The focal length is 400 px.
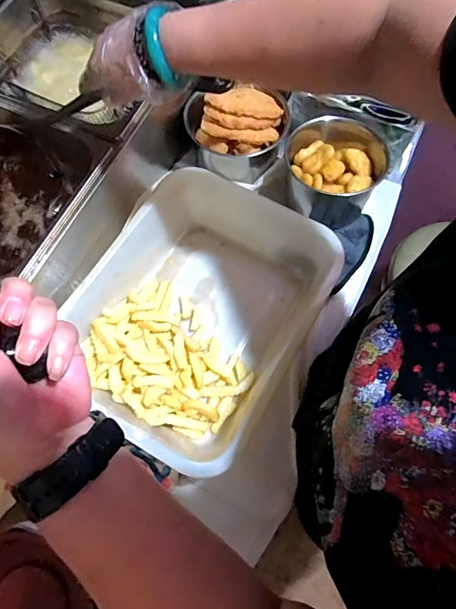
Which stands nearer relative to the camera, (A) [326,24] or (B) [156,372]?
(A) [326,24]

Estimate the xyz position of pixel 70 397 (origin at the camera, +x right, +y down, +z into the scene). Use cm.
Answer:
(-9.3, 5.5, 23.7)

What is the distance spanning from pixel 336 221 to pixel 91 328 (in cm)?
42.3

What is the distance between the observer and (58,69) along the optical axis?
0.691m

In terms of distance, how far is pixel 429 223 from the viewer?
97.8 centimetres

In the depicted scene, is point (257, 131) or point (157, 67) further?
point (257, 131)

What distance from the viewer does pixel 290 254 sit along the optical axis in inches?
24.29

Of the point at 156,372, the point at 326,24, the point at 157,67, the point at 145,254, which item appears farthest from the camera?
the point at 145,254

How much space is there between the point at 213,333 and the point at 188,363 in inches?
2.70

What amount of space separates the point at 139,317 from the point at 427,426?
437 millimetres

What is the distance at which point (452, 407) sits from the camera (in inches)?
8.92

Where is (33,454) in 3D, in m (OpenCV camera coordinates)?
(-0.102, 0.079, 0.211)

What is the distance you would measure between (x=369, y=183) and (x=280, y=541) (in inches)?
20.60

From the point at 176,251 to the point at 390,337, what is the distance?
1.458 feet

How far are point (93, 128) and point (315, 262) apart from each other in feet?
1.220

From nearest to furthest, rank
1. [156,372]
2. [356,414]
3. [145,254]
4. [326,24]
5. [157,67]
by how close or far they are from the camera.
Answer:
[356,414] < [326,24] < [157,67] < [156,372] < [145,254]

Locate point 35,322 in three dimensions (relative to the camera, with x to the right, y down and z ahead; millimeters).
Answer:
(-106, 10, 220)

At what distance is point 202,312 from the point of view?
62.7cm

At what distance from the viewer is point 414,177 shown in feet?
2.964

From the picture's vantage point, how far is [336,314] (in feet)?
2.027

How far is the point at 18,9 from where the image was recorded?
691mm

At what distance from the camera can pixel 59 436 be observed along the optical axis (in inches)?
8.79

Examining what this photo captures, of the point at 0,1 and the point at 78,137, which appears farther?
the point at 0,1
